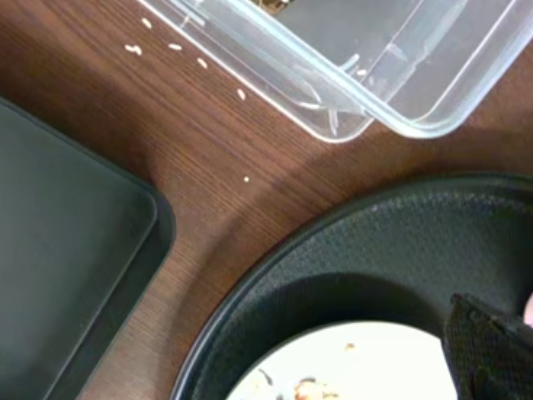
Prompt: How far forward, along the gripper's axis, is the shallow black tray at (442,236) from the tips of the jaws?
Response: 6.6 in.

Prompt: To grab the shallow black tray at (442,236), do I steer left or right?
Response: Right.

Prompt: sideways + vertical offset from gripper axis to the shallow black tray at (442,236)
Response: 5.5 in to the right / 3.9 in down.

